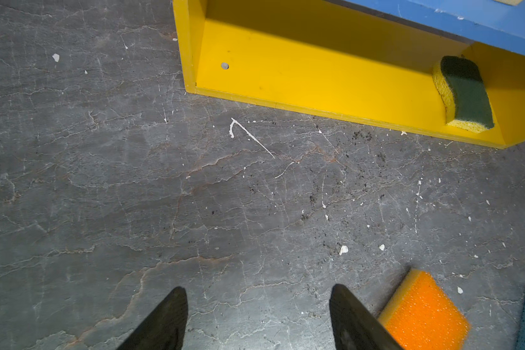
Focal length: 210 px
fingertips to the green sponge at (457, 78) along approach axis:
29.3 centimeters.
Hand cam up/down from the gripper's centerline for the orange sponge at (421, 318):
Down.
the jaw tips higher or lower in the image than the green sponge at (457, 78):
Lower.
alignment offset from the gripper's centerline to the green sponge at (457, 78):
Right 30.9 centimeters, up 7.2 centimeters.
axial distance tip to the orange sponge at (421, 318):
7.2 centimeters.
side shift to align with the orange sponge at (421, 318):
Right 16.8 centimeters.
